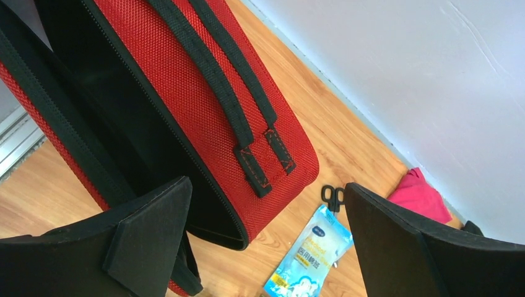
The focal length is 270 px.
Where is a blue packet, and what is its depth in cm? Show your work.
Pixel: (323, 242)
Edge pixels: (291, 247), (328, 272)
Span in pixels = √((328 - 291)² + (272 - 247)²) = 45 px
Actual span ≈ 7.4 cm
Distance from the camera = focal length · actual span / span in pixels = 270 · 7.4 / 45 = 44.4 cm
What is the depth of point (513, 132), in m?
0.47
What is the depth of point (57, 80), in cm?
14.5
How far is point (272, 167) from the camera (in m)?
0.18
